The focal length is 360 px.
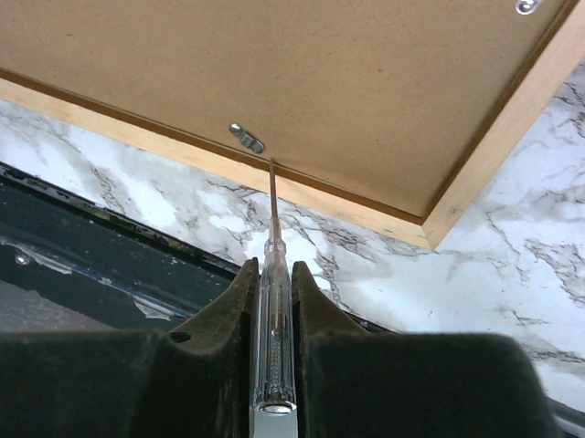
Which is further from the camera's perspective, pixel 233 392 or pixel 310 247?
pixel 310 247

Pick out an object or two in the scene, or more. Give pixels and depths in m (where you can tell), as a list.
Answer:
- clear-handled screwdriver (272, 319)
- small metal clip (248, 137): 0.203 m

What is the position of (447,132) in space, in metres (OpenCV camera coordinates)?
(0.075, -0.044, 0.176)

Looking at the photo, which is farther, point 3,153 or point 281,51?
point 3,153

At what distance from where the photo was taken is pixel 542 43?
0.145 meters

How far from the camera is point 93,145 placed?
9.65 inches

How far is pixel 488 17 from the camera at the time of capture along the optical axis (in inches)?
5.74

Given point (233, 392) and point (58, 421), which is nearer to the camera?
point (58, 421)

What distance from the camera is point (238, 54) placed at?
0.588 ft

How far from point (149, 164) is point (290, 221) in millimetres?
104

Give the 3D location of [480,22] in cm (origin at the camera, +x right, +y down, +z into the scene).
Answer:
(7.7, -8.3, 14.7)

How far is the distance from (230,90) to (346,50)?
6.4 centimetres

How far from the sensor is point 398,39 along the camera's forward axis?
0.159 meters

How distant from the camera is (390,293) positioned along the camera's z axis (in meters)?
0.261

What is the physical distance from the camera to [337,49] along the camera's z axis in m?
0.167

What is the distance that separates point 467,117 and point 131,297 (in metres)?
0.301

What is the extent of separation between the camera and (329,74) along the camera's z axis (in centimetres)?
17.5

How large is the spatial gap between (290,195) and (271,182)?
1.9 cm
